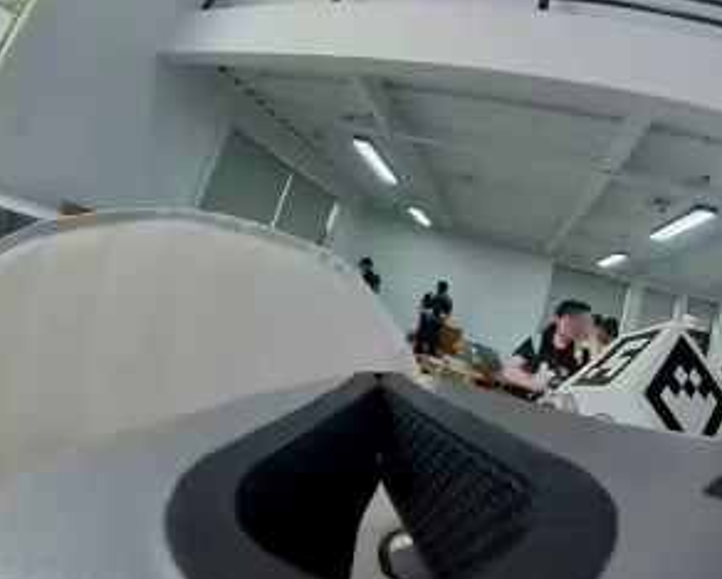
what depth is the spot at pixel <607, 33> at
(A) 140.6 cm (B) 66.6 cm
A
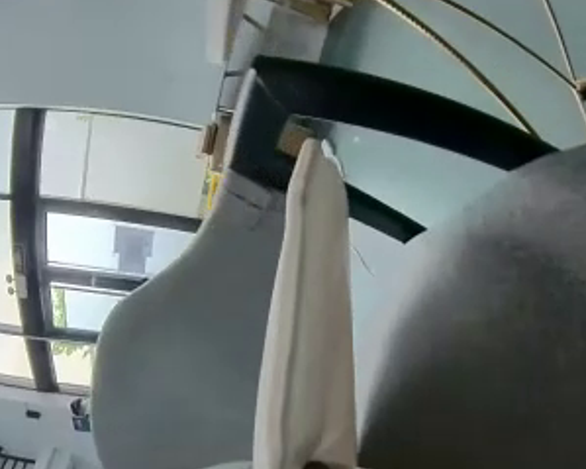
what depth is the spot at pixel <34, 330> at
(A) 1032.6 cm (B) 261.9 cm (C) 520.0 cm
B
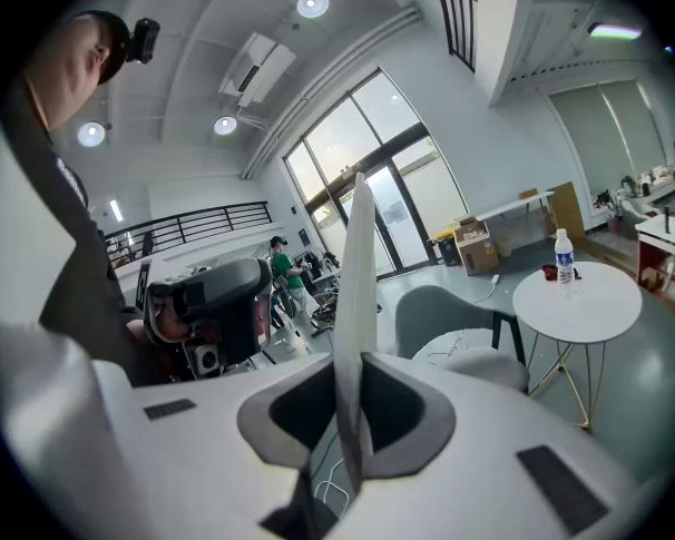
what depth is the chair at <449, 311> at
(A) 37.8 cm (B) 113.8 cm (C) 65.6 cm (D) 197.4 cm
C
